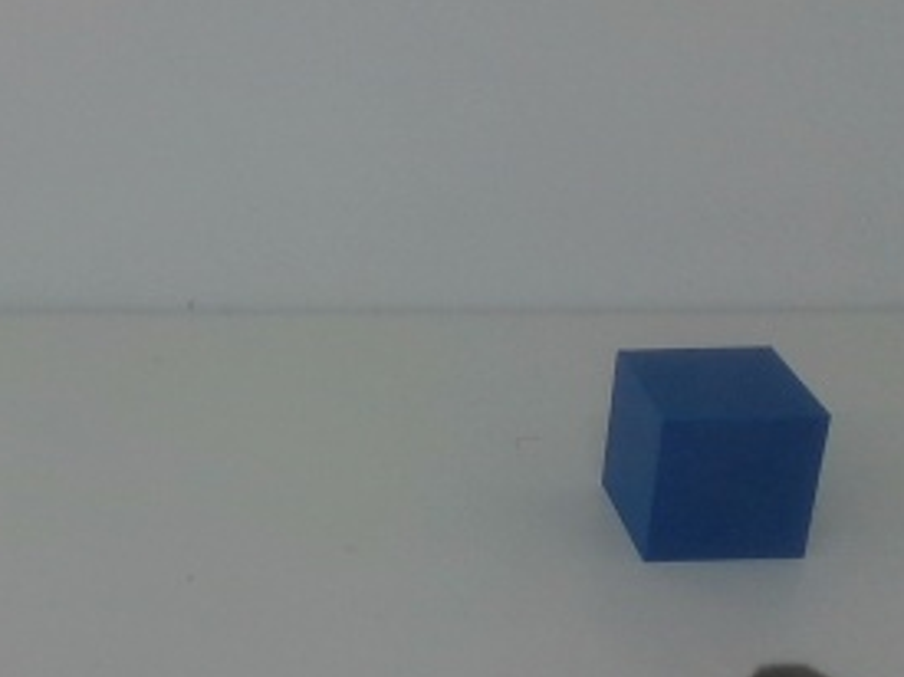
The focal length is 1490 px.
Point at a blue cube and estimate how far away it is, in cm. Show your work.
Location: (718, 435)
Edges: (605, 456), (822, 450)
Size in pixels = sqrt((822 - 605)**2 + (456 - 450)**2) = 217 px
Real size ~ 6.9 cm
Depth = focal length * real size / size in pixels = 1490 * 6.9 / 217 = 47.4 cm
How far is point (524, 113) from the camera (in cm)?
60.8
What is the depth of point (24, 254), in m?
0.64
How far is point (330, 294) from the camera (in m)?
0.65
